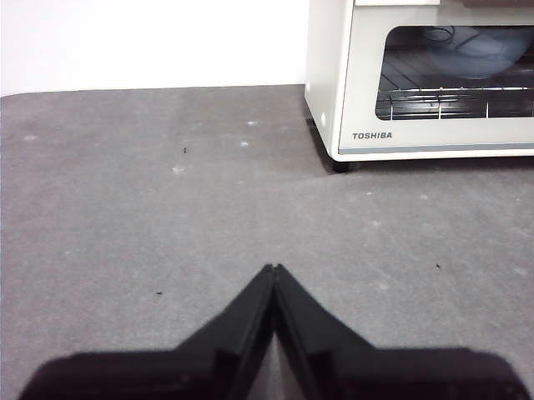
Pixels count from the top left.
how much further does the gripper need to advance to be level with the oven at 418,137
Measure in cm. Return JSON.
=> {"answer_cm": 28.8}
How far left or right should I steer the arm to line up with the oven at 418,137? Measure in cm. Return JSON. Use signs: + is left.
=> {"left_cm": -15.0}
